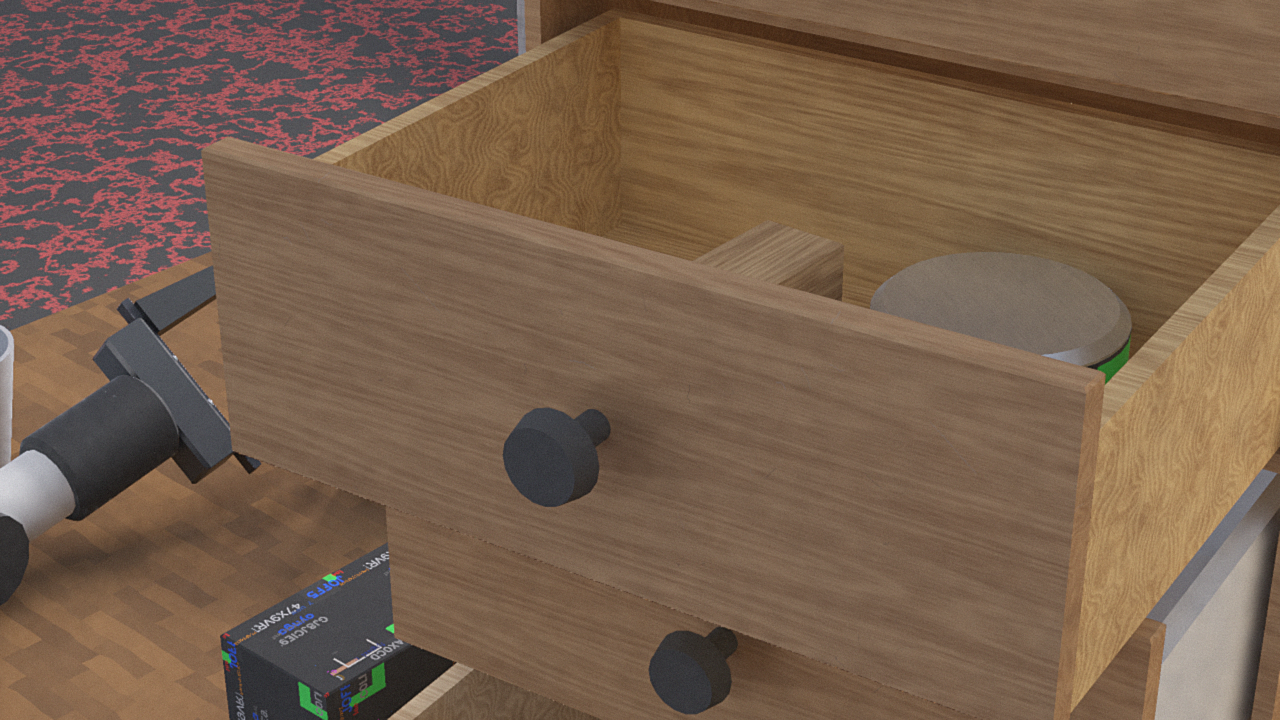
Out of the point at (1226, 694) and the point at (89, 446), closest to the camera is the point at (1226, 694).
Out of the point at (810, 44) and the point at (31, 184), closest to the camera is the point at (810, 44).
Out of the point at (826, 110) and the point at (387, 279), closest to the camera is the point at (387, 279).
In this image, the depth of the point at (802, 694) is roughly 28.6 inches.
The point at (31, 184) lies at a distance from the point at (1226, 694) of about 138.4 inches.
